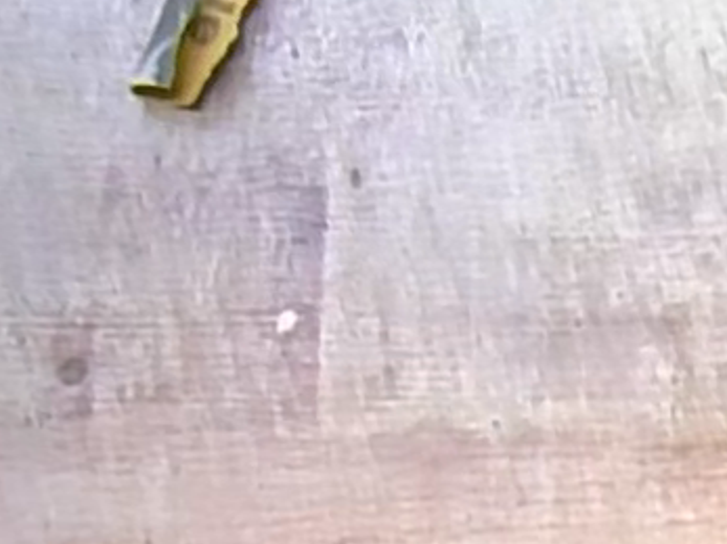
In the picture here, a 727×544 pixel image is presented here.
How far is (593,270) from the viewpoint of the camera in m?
0.293

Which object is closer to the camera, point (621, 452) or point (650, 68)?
point (621, 452)

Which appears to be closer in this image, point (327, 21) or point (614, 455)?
point (614, 455)

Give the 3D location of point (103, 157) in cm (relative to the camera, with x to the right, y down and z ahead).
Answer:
(-6.2, -2.8, 31.9)

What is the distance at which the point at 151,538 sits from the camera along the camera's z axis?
28.3cm

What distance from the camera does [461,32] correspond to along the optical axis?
32.1 centimetres

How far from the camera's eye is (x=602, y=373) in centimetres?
28.4

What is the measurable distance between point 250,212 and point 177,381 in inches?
1.72

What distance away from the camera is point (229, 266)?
0.997 feet

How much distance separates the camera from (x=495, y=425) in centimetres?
28.3

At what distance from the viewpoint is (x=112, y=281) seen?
12.07 inches

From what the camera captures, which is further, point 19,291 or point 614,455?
point 19,291

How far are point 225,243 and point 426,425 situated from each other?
65 millimetres

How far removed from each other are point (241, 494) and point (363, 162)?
0.273 ft

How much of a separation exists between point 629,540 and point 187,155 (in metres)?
0.138

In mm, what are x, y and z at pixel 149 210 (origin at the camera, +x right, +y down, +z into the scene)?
(-50, -15, 312)

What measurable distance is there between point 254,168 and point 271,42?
3.5 centimetres

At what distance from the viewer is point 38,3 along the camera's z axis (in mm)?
338

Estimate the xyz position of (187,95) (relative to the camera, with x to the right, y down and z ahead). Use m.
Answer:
(-0.042, -0.043, 0.318)

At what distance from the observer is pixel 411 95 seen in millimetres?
316

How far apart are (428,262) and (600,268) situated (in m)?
0.040
